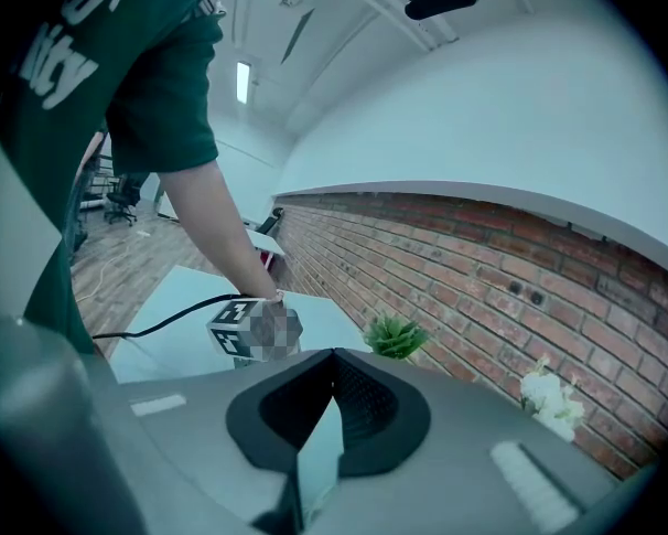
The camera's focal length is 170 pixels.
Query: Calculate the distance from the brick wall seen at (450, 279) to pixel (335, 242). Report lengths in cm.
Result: 82 centimeters
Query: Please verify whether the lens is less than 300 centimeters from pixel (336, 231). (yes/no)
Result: yes
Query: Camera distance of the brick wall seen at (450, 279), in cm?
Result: 51 centimeters
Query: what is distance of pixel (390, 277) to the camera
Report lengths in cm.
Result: 73 centimeters
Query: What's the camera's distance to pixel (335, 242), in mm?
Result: 1196 millimeters
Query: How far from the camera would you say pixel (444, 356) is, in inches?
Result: 18 inches
